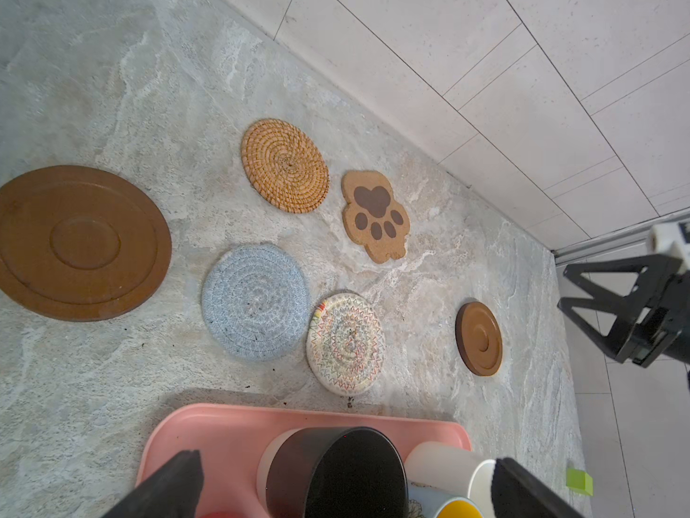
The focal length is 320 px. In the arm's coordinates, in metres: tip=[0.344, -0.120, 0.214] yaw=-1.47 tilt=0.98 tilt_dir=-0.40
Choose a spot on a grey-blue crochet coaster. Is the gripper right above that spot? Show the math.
Grey-blue crochet coaster: pixel (255, 301)
Spot straight below the gripper: (191, 433)
Offset right in the image ≈ 0.038 m
Offset up in the image ≈ 0.106 m
Image right, in the arm's axes = (cos(yaw), sin(yaw)) = (cos(-1.47), sin(-1.47)) = (0.101, -0.995)
Image up, in the arm's axes = (-sin(yaw), cos(yaw)) = (0.995, 0.101)
Move = offset right * image right + offset up * image up = 0.038 * (0.101, -0.995) + 0.106 * (0.995, 0.101) = (0.109, -0.027) m
New position = tip + move = (0.344, -0.120) + (0.109, -0.027) = (0.453, -0.147) m
Distance to move = sqrt(0.109^2 + (-0.027)^2) = 0.112 m
Lined up (within 0.02 m)? 0.112 >= 0.02, so no
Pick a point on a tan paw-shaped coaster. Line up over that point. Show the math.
Tan paw-shaped coaster: pixel (377, 221)
Spot straight below the gripper: (191, 433)
Offset right in the image ≈ 0.191 m
Offset up in the image ≈ 0.237 m
Image right, in the arm's axes = (cos(yaw), sin(yaw)) = (cos(-1.47), sin(-1.47)) = (0.101, -0.995)
Image up, in the arm's axes = (-sin(yaw), cos(yaw)) = (0.995, 0.101)
Move = offset right * image right + offset up * image up = 0.191 * (0.101, -0.995) + 0.237 * (0.995, 0.101) = (0.255, -0.166) m
New position = tip + move = (0.344, -0.120) + (0.255, -0.166) = (0.599, -0.286) m
Distance to move = sqrt(0.255^2 + (-0.166)^2) = 0.304 m
Lined up to begin with (within 0.02 m)? 0.304 >= 0.02, so no
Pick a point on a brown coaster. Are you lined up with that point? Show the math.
Brown coaster: pixel (73, 230)
Spot straight below the gripper: (191, 433)
Offset right in the image ≈ -0.103 m
Offset up in the image ≈ 0.133 m
Image right, in the arm's axes = (cos(yaw), sin(yaw)) = (cos(-1.47), sin(-1.47)) = (0.101, -0.995)
Image up, in the arm's axes = (-sin(yaw), cos(yaw)) = (0.995, 0.101)
Move = offset right * image right + offset up * image up = -0.103 * (0.101, -0.995) + 0.133 * (0.995, 0.101) = (0.122, 0.116) m
New position = tip + move = (0.344, -0.120) + (0.122, 0.116) = (0.466, -0.004) m
Distance to move = sqrt(0.122^2 + 0.116^2) = 0.168 m
Lined up (within 0.02 m)? 0.168 >= 0.02, so no
